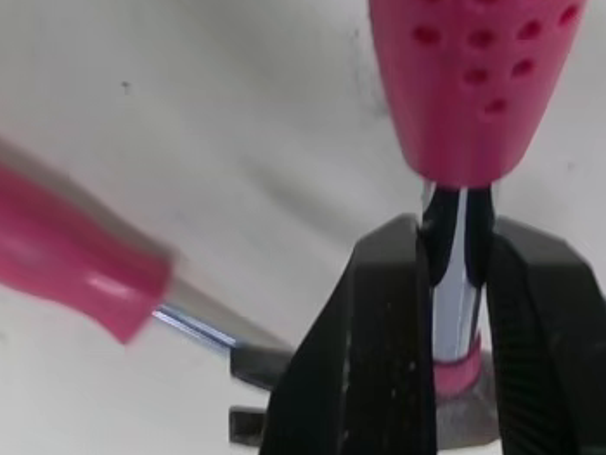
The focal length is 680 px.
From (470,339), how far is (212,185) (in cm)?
7.6

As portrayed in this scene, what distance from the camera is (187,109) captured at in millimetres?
149

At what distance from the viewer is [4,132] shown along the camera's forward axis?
0.152 meters

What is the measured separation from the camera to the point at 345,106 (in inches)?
5.77

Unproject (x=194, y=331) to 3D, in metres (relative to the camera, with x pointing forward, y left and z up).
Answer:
(0.171, 0.026, -0.025)

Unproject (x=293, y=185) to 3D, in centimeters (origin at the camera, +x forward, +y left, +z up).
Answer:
(15.6, 0.2, 0.9)

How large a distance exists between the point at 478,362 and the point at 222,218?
0.075m

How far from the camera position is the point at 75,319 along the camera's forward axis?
0.169 metres

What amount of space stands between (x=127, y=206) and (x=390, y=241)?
0.286ft

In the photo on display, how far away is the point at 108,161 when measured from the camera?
0.510 feet

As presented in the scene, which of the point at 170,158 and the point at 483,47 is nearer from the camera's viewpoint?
the point at 483,47

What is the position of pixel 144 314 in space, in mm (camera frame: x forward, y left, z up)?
(162, 35, -19)

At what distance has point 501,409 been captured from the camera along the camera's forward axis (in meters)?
0.087

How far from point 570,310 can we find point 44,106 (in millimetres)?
121

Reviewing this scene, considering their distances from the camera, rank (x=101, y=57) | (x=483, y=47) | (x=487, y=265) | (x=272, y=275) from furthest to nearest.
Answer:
1. (x=272, y=275)
2. (x=101, y=57)
3. (x=487, y=265)
4. (x=483, y=47)

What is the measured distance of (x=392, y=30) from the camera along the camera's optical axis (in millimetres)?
68

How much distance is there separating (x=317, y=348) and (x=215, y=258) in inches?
3.77

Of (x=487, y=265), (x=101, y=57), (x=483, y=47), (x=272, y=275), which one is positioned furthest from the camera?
(x=272, y=275)

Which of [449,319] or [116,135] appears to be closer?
[449,319]

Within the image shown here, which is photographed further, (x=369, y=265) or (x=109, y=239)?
(x=109, y=239)

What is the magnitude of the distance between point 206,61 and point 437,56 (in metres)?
0.086

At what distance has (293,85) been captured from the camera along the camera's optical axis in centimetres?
14.5

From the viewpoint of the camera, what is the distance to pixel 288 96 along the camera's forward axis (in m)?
0.146
